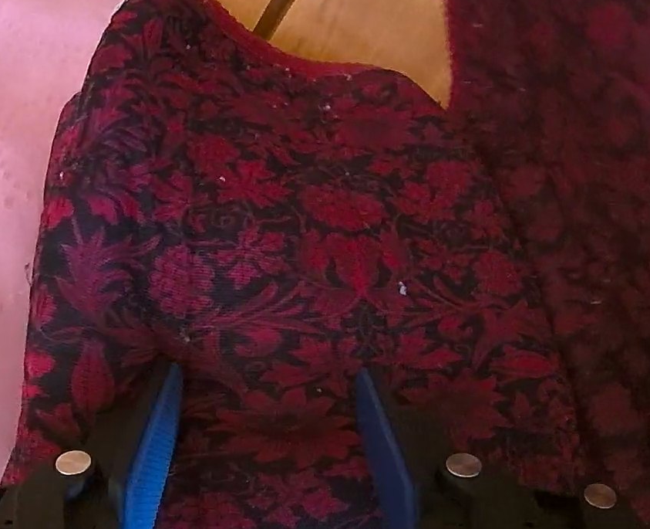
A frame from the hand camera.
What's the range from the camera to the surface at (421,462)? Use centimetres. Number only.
8.5
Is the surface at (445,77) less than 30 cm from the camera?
No.
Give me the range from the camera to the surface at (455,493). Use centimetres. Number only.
7.5
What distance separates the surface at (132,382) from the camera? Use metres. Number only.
0.100
